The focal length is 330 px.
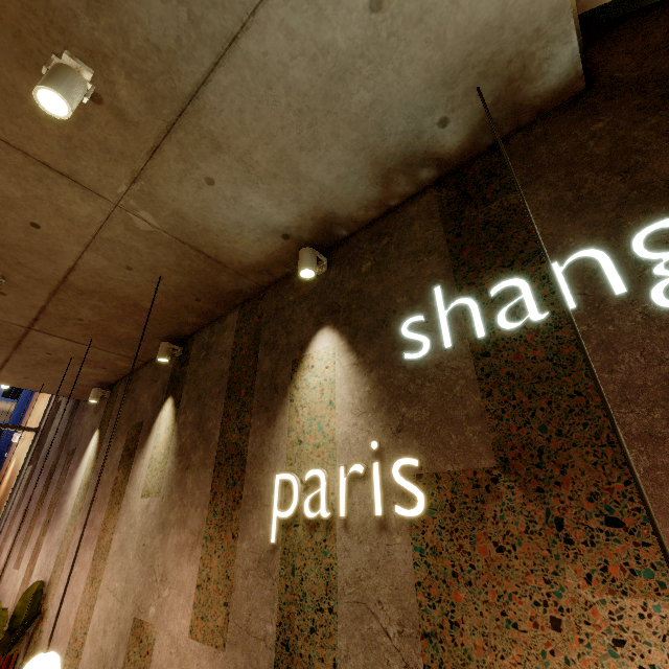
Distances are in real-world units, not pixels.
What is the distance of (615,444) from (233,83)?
2619mm

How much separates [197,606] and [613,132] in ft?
13.7

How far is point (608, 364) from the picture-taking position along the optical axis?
1443 mm

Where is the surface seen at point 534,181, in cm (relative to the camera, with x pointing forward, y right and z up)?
(199, 119, 91)

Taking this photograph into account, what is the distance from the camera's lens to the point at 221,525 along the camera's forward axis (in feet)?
9.04

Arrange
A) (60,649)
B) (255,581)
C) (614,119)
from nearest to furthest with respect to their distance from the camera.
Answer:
(614,119), (255,581), (60,649)

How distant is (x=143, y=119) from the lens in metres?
2.11

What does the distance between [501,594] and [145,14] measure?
3160 mm

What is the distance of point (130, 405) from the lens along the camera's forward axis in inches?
206

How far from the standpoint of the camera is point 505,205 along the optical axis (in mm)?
2066

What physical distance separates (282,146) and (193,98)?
576 millimetres

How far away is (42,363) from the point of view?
5.38 metres

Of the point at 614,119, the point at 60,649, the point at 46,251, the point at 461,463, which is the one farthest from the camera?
the point at 60,649

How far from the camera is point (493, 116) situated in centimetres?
211

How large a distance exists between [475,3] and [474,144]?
2.47 ft

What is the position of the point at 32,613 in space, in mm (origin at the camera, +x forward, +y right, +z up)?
(4617, -4163, -3845)

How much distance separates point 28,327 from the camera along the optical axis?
14.4ft

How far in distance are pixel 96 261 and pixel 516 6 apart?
372 cm

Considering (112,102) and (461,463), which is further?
(112,102)

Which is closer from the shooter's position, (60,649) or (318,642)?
(318,642)

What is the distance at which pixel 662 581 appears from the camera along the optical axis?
1.13m

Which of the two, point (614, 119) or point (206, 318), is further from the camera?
point (206, 318)

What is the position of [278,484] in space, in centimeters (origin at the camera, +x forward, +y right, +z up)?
(246, -41, -110)
